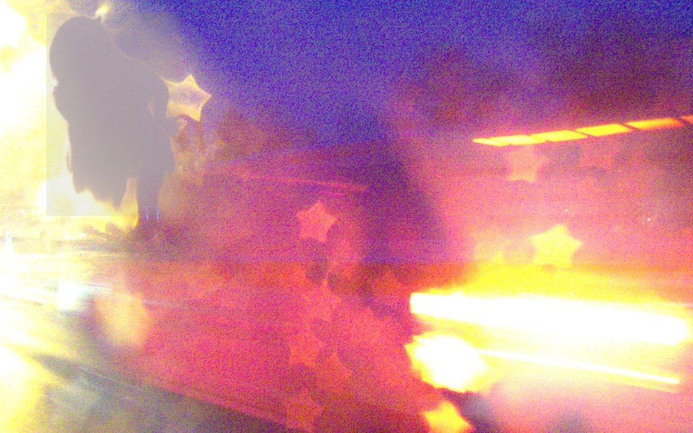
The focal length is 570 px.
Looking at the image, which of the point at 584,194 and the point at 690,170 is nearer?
the point at 690,170

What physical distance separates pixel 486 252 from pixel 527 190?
0.32 metres

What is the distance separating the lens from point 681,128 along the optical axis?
6.79 feet

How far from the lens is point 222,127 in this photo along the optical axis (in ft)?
262

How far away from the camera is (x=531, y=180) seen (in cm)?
243

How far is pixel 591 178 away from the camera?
229 cm

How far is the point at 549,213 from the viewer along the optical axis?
2.34 m

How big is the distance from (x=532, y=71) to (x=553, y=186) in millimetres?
475

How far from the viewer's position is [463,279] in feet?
8.34

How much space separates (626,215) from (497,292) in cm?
60

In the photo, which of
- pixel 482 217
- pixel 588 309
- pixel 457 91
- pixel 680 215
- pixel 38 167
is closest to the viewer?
pixel 680 215

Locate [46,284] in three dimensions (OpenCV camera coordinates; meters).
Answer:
(-10.35, 2.28, 19.95)

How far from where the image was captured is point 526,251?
2.41m

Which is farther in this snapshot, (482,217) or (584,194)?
(482,217)

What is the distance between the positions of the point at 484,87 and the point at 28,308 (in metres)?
13.9

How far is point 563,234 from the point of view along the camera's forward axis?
2.30 m

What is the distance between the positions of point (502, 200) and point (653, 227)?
2.00ft

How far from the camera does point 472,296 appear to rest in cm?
255

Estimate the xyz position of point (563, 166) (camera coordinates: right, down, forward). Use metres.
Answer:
(0.91, -0.20, 2.36)

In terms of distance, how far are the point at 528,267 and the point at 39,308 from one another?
13.6 meters

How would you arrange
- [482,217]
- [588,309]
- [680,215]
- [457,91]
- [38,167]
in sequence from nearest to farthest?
[680,215] < [588,309] < [482,217] < [457,91] < [38,167]

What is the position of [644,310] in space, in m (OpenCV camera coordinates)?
(1.09, 0.34, 2.08)

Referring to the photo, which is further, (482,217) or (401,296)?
(401,296)
